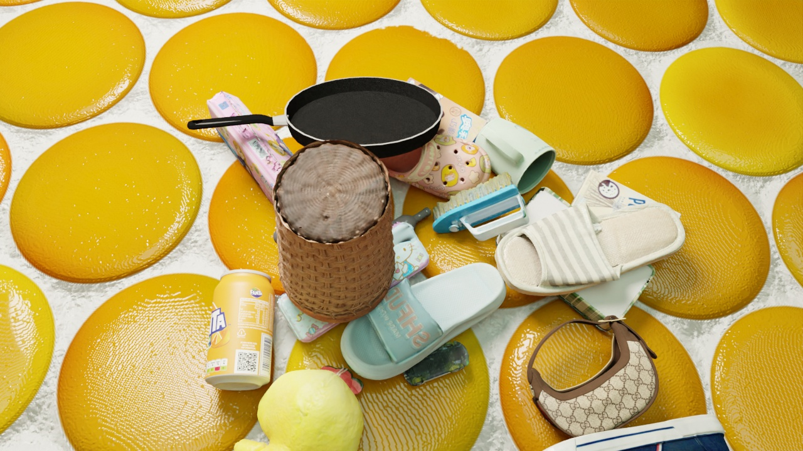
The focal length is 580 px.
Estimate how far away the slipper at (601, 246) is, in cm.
78.5
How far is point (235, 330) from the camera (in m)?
0.70
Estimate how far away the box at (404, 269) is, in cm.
78.5
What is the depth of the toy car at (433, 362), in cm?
76.1
